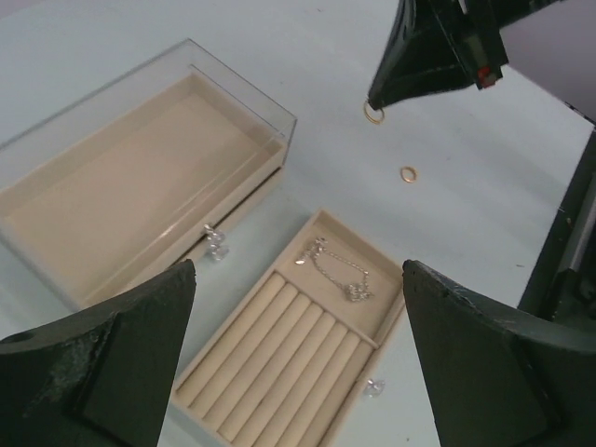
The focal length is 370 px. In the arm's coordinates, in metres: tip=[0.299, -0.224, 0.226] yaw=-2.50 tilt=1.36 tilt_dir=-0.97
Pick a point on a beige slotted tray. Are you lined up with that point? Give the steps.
Beige slotted tray: pixel (280, 373)
Going straight down, the gripper lands at: (253, 346)
Gap right in the image ≈ 0.025 m
Gap up in the image ≈ -0.021 m
Image right, in the arm's axes = (cos(yaw), sin(yaw)) = (cos(-2.50), sin(-2.50)) = (-0.801, -0.598)
Image up, in the arm's axes = (-sin(yaw), cos(yaw)) = (0.598, -0.801)
Move = gap right × image right + gap up × image up = 0.025 × (-0.801, -0.598) + (-0.021) × (0.598, -0.801) = (-0.033, 0.002) m
Target = tip + move = (0.299, -0.224) + (-0.033, 0.002) = (0.266, -0.222) m
Length of the move = √((-0.033)² + 0.002²) = 0.033 m
Lined up (within 0.02 m)? 0.033 ≥ 0.02, so no
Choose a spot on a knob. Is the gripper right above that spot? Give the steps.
Knob: pixel (216, 242)
Going straight down, the gripper lands at: (253, 346)
Gap right in the image ≈ -0.041 m
Gap up in the image ≈ 0.084 m
Image right, in the arm's axes = (cos(yaw), sin(yaw)) = (cos(-2.50), sin(-2.50)) = (-0.801, -0.598)
Image up, in the arm's axes = (-sin(yaw), cos(yaw)) = (0.598, -0.801)
Move = gap right × image right + gap up × image up = -0.041 × (-0.801, -0.598) + 0.084 × (0.598, -0.801) = (0.083, -0.043) m
Target = tip + move = (0.299, -0.224) + (0.083, -0.043) = (0.382, -0.267) m
Length of the move = √(0.083² + (-0.043)²) = 0.093 m
Lined up (within 0.02 m)? 0.093 ≥ 0.02, so no
